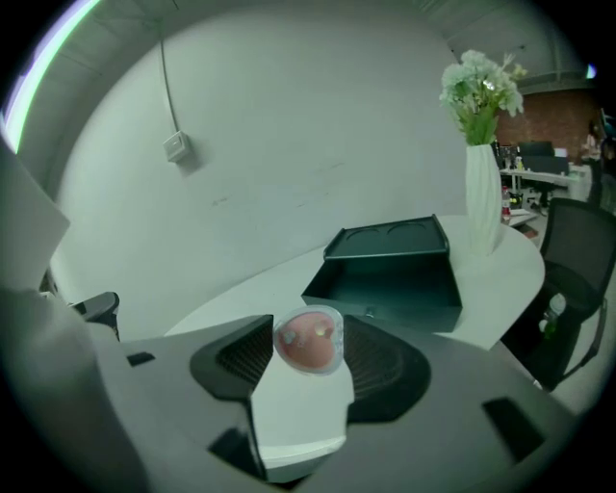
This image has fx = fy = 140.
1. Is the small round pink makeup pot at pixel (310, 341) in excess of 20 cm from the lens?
No
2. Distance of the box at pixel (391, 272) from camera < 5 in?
No
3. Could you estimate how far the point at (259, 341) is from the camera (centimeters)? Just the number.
7.5
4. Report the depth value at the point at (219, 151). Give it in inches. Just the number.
16.0
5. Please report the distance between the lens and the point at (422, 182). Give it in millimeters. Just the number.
543
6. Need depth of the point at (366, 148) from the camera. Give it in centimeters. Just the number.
47.3
